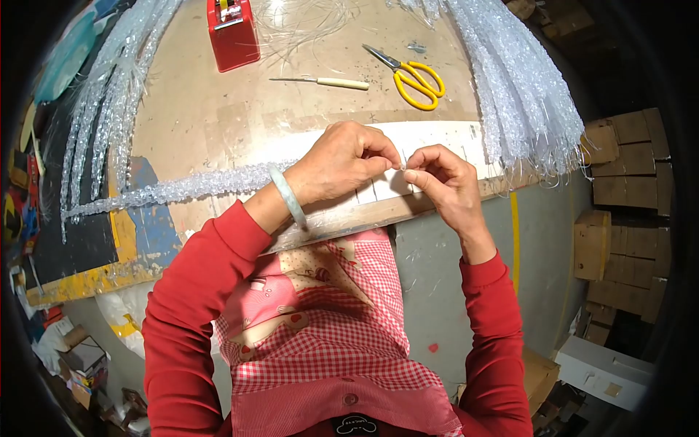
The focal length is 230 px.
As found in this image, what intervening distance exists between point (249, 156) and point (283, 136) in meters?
0.05

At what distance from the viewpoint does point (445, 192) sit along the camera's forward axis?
237 mm

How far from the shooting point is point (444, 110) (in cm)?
33.9

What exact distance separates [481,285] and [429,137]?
0.801 ft

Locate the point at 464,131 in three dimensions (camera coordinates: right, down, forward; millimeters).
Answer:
(220, -168, 349)

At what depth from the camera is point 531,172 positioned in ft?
1.29

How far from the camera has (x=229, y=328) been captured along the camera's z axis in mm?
371

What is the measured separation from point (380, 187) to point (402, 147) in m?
0.08

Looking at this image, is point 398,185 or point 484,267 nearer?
point 484,267

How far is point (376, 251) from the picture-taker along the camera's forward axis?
545 millimetres

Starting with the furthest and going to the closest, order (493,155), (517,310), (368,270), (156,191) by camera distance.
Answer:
(368,270) → (493,155) → (517,310) → (156,191)

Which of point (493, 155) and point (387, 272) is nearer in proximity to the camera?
point (493, 155)

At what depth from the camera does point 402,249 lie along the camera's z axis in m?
1.06

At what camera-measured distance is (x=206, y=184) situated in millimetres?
236

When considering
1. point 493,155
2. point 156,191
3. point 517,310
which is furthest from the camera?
point 493,155

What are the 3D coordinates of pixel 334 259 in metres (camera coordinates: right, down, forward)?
(-0.024, 0.081, 0.479)

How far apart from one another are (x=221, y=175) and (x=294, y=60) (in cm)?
21.5

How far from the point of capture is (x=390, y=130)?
1.049 ft

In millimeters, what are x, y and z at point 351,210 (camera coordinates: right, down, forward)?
(9, -16, 307)

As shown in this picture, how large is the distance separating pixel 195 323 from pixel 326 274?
0.30 metres

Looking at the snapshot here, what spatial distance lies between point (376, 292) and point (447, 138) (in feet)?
1.05

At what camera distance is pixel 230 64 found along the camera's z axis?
24.4 centimetres

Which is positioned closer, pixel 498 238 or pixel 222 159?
pixel 222 159
